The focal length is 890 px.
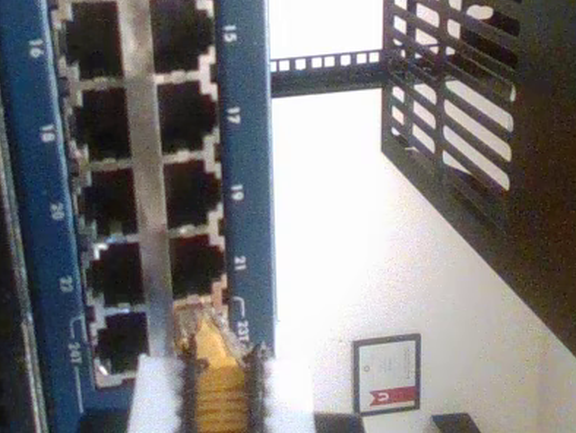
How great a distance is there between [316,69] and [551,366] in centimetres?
337.7

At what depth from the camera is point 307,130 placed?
10.611 feet

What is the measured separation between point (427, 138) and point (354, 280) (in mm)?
3106

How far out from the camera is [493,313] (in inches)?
152.98

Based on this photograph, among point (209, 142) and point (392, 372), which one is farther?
point (392, 372)

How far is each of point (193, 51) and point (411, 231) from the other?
347.5 centimetres

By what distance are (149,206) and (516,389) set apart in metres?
4.211

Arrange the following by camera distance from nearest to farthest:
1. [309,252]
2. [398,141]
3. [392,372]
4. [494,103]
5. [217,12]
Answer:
[217,12] → [494,103] → [398,141] → [309,252] → [392,372]

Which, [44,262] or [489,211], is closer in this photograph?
[44,262]

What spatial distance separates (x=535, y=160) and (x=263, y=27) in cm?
26.9

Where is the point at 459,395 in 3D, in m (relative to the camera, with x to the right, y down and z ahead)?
(0.764, 0.799, 4.089)

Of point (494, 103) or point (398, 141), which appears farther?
point (398, 141)

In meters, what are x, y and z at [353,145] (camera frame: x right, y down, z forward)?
(0.241, -0.263, 3.315)

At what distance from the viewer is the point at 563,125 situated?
1.189ft

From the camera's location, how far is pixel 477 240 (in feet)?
1.516

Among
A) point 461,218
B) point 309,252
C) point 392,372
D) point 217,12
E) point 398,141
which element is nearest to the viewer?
point 217,12

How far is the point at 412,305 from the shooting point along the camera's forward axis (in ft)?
12.281

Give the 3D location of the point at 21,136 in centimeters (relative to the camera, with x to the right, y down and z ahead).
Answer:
(-4.2, -1.3, 13.9)

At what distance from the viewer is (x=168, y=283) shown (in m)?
0.158

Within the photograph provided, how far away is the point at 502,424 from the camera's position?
4.224 metres

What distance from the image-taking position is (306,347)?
145.97 inches

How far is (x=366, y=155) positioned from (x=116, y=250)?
3.224m

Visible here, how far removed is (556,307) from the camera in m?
0.387
